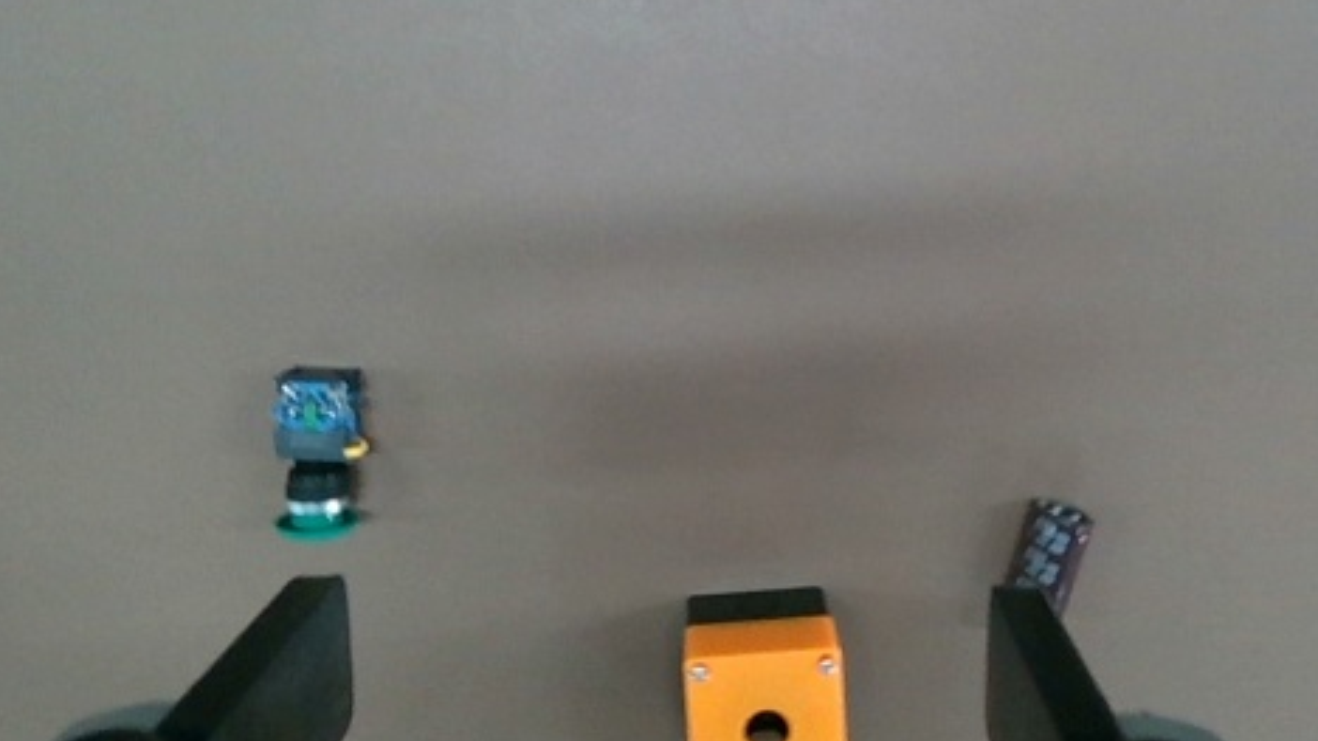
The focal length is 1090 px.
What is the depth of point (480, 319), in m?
0.534
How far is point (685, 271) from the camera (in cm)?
53.5
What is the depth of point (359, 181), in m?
0.522
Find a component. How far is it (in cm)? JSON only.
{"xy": [758, 649], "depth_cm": 50.5}
